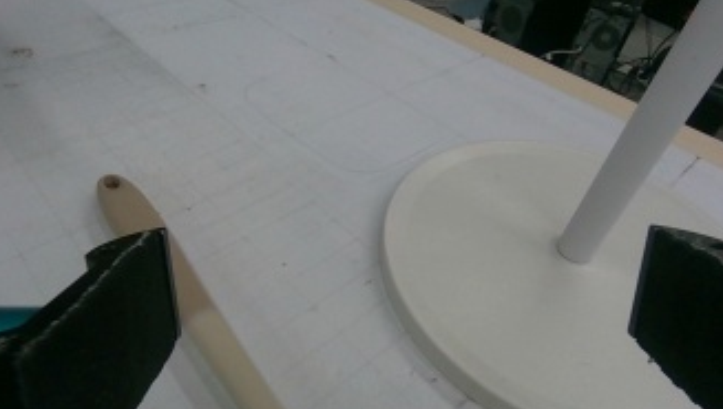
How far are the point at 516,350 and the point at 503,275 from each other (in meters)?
0.043

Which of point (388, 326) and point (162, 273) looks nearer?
point (162, 273)

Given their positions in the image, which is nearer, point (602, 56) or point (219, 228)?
point (219, 228)

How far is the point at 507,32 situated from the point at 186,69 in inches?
57.12

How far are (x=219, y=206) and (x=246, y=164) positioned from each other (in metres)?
0.042

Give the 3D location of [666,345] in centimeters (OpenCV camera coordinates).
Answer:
(5.3, 2.5, 8.4)

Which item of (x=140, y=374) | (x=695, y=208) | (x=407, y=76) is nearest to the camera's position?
(x=140, y=374)

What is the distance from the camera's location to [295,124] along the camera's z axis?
1.135 ft

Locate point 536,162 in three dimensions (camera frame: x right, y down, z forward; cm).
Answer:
(11.4, -2.7, 31.8)

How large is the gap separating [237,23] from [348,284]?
0.330 m

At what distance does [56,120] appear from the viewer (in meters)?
0.323

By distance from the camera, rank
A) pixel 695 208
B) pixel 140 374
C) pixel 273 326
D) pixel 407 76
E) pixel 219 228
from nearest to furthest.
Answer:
pixel 140 374 → pixel 273 326 → pixel 219 228 → pixel 695 208 → pixel 407 76

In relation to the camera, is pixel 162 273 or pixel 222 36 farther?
pixel 222 36

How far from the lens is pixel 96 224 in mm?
257

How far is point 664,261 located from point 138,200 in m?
0.240

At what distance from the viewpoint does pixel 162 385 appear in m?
0.193

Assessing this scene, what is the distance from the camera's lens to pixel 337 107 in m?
0.368

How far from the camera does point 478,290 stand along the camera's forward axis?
0.761ft

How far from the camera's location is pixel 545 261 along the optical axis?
250 millimetres

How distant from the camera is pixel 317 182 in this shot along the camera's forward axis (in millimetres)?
300

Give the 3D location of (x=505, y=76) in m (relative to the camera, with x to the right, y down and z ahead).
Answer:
(0.128, -0.114, 0.435)

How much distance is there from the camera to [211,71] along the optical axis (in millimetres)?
392

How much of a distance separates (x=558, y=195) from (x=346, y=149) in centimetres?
13.8
